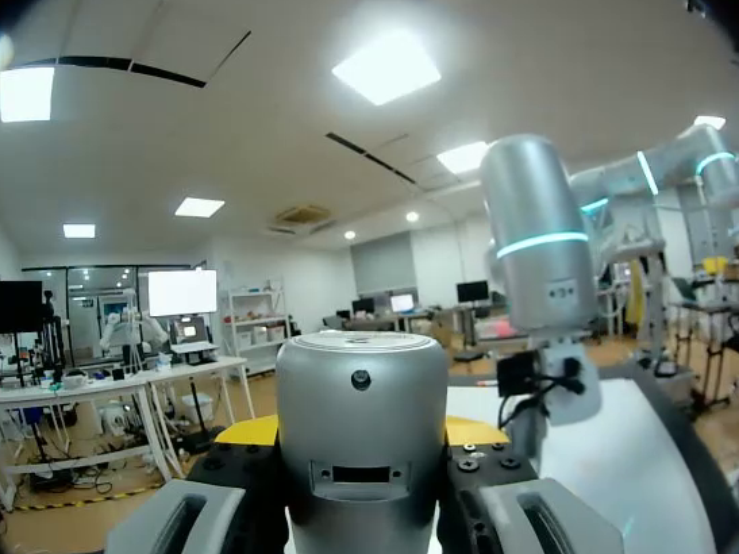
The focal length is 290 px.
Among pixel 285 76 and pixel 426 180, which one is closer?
pixel 285 76

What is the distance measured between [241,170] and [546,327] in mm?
3248

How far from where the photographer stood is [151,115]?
148.8 centimetres

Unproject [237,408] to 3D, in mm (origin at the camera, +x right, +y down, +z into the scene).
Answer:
(-1526, 1493, 2785)

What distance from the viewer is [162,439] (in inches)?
61.85

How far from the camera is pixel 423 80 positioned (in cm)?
172.7

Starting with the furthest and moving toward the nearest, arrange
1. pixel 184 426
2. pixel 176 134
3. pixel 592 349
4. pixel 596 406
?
pixel 592 349
pixel 184 426
pixel 176 134
pixel 596 406

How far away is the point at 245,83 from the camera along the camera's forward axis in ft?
5.118

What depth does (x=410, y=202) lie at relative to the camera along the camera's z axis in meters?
4.367

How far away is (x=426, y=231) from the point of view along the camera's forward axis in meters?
5.447

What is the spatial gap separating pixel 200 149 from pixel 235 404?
285.3 centimetres

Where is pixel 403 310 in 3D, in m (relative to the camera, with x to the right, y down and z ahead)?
(0.640, 0.625, 5.374)

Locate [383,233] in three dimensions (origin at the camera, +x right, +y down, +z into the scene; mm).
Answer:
(274, -893, 5776)

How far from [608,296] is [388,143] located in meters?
4.260

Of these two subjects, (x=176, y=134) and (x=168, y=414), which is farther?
(x=168, y=414)

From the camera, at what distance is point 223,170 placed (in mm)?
2683

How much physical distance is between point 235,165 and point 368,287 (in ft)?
12.670

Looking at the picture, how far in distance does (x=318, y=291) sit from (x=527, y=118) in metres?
4.836

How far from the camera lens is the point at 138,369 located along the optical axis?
1965 mm

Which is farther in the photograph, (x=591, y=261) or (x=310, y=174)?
(x=310, y=174)

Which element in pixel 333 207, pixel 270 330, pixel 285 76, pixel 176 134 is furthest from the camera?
pixel 270 330

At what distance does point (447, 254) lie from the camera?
17.163ft

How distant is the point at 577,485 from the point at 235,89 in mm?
2479
